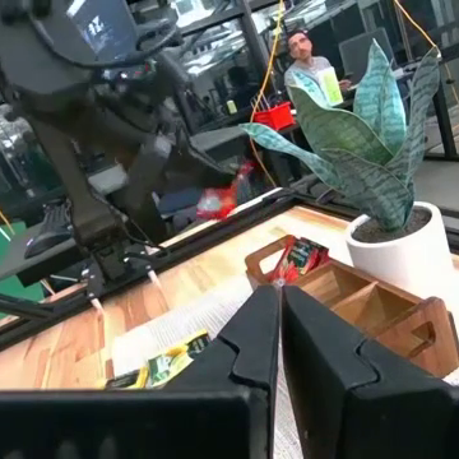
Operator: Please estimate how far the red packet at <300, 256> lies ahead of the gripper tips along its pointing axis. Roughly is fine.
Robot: Around 33 cm forward.
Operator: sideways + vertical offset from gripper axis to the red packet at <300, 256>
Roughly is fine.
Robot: Move 5 cm to the right and 13 cm down.
